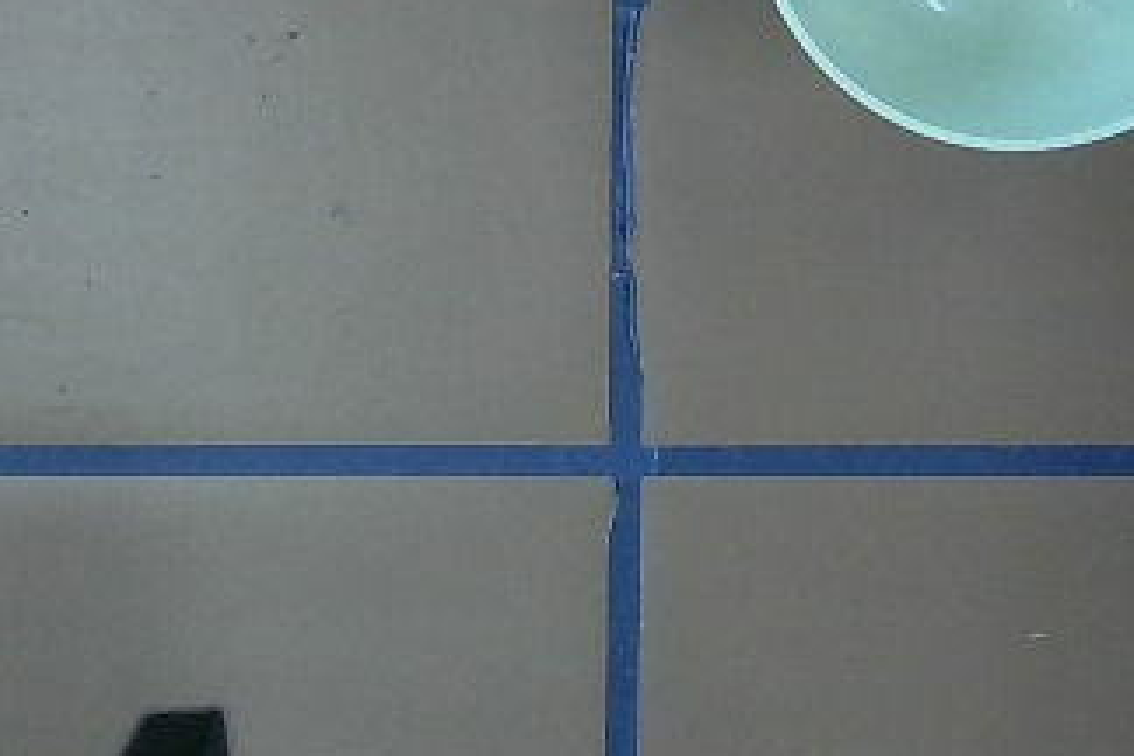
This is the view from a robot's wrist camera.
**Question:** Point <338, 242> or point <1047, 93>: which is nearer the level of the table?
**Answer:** It's point <338, 242>.

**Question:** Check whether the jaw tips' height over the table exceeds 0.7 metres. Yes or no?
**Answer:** no

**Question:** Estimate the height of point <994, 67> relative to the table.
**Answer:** It's 0.029 metres up.

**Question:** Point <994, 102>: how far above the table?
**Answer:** It's 0.044 metres up.

